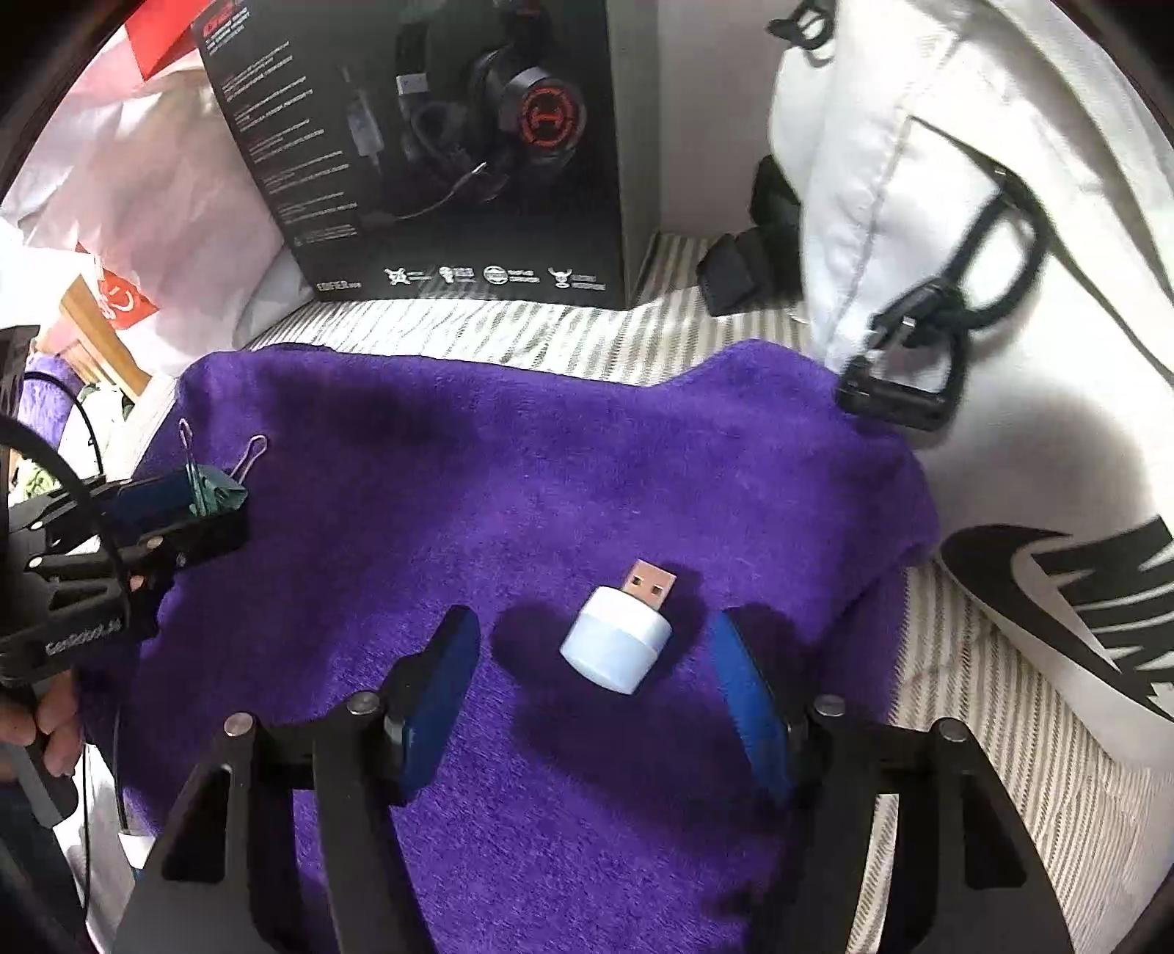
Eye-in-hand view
Query: Compute the position of the white charger relative to the camera in centimeters. Axis convention: x right, y down, z forward.
Result: 0.5, 3.4, 10.8
